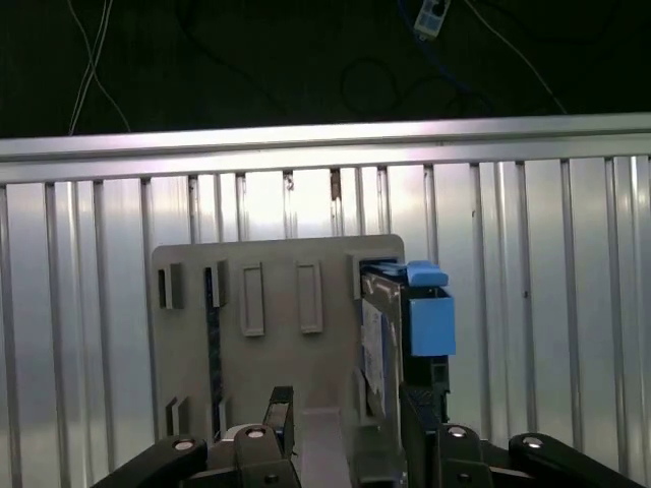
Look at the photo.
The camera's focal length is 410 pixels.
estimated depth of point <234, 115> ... 46.5 inches.
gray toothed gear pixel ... Not in the image.
